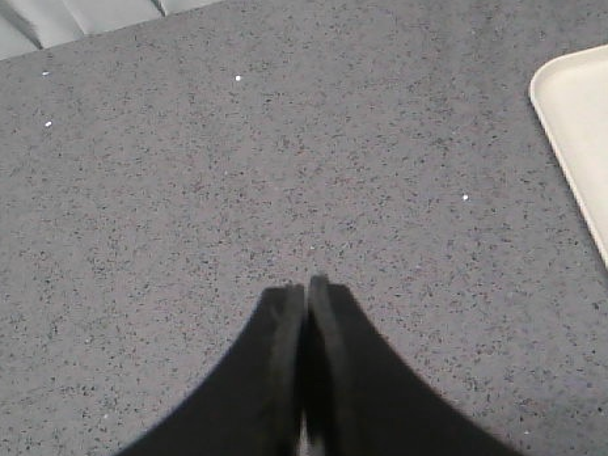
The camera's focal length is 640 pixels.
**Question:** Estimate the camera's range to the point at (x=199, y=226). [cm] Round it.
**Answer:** 49 centimetres

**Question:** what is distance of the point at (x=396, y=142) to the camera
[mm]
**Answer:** 488 millimetres

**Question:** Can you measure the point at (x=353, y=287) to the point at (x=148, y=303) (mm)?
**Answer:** 148 millimetres

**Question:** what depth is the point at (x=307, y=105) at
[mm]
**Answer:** 533 millimetres

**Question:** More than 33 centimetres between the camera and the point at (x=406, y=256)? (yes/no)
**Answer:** yes

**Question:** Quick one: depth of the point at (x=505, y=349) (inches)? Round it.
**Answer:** 15 inches

